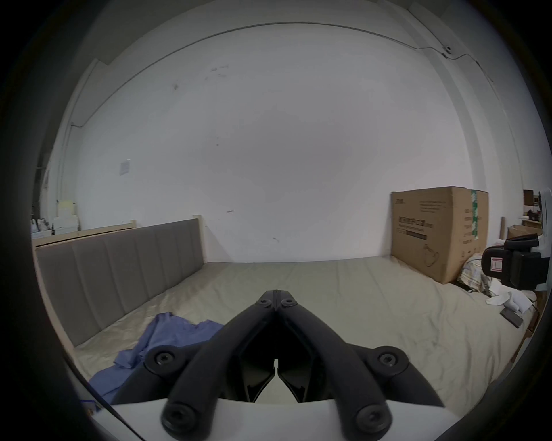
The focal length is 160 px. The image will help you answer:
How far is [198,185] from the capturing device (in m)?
1.195

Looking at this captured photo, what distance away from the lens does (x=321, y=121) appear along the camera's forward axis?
1.042m

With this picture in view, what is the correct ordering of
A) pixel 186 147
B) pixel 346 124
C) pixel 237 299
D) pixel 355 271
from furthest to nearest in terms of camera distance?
pixel 186 147 > pixel 346 124 > pixel 355 271 > pixel 237 299

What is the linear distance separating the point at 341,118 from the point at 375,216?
0.790 metres

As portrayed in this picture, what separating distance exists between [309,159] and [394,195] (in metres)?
0.702

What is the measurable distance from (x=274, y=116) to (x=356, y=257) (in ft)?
4.069

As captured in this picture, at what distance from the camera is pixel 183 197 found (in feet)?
4.003

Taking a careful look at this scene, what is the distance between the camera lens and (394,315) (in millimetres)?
422

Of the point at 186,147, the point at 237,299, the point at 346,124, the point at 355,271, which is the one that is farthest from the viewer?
the point at 186,147

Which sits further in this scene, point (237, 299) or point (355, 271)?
point (355, 271)

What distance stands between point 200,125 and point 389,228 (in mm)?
1770

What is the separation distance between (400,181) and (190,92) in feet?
6.690

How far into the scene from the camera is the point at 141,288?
0.547 meters

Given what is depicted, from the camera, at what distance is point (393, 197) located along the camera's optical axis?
1026 millimetres

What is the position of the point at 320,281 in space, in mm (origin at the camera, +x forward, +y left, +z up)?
(801, -233, -319)

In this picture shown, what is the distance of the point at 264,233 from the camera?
1.177 meters

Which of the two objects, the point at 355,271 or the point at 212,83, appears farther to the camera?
the point at 212,83

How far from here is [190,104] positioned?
3.711ft

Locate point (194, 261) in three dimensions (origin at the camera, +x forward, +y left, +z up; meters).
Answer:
(1.039, 0.578, -0.284)

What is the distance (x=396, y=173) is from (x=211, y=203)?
57.96 inches

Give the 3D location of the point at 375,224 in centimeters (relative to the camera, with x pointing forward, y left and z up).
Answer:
(108.2, -74.6, -2.3)

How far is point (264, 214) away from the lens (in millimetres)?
1164

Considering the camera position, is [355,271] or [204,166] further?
[204,166]
